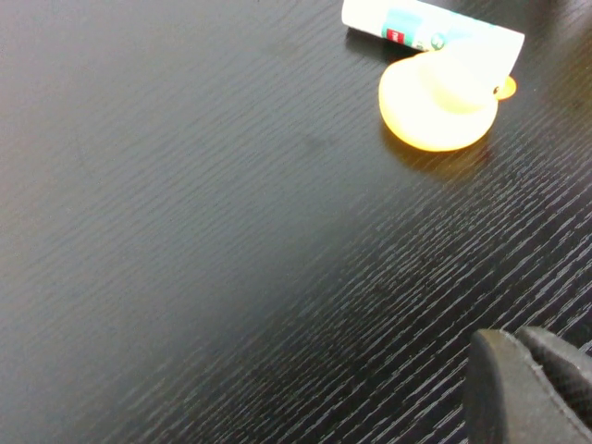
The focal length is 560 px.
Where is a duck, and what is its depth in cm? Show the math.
Position in the image: (440, 96)
Opposite edges: (382, 117), (513, 80)
Apparent size = √((513 - 382)² + (117 - 80)²) = 136 px
Physical size ≈ 5.2 cm
Distance from the camera = focal length × physical size / apparent size = 560 × 5.2 / 136 = 21.4 cm
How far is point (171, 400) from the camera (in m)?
0.21
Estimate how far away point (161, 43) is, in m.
0.29
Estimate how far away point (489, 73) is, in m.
0.21
